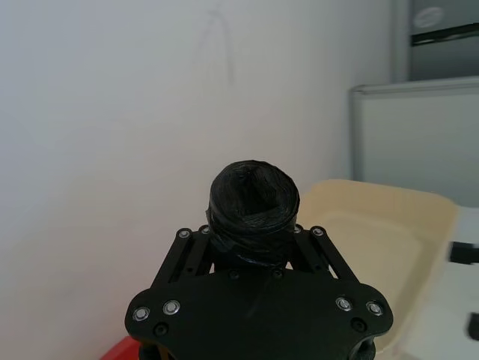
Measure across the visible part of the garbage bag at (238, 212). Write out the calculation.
True size ≈ 4.2 cm
Opposite edges: (208, 208), (295, 222)
Size in the image = sqrt((295 - 208)^2 + (222 - 208)^2) = 88 px
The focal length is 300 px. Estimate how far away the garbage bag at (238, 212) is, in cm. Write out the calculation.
Depth = focal length * true size / size in the image = 300 * 4.2 / 88 = 14.3 cm
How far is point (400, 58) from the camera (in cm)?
85.2
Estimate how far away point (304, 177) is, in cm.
68.6
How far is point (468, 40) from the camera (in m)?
0.733
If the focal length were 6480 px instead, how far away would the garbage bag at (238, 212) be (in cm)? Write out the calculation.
Depth = focal length * true size / size in the image = 6480 * 4.2 / 88 = 309.3 cm
